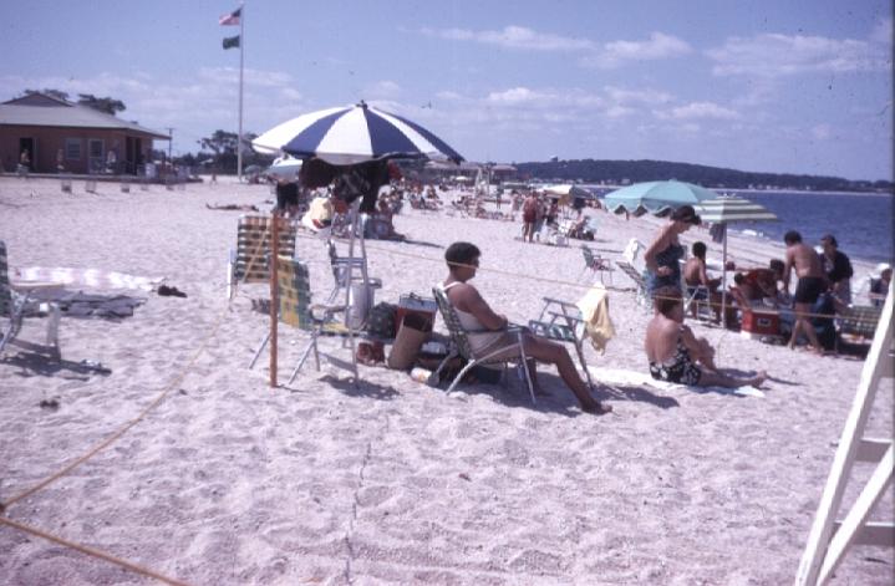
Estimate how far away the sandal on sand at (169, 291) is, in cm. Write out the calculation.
Edges: (155, 290), (187, 294)
Physical span ≈ 32.0 cm
Apparent span = √((187 - 155)² + (294 - 290)²) = 32 px
Focal length ≈ 760 px
Depth = focal length × physical span / apparent span = 760 × 32.0 / 32 = 760.0 cm
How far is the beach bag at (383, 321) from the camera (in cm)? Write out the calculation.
Edges: (382, 301), (382, 341)
Physical span ≈ 35.3 cm
Apparent span = 341 - 301 = 40 px
Depth = focal length × physical span / apparent span = 760 × 35.3 / 40 = 670.7 cm
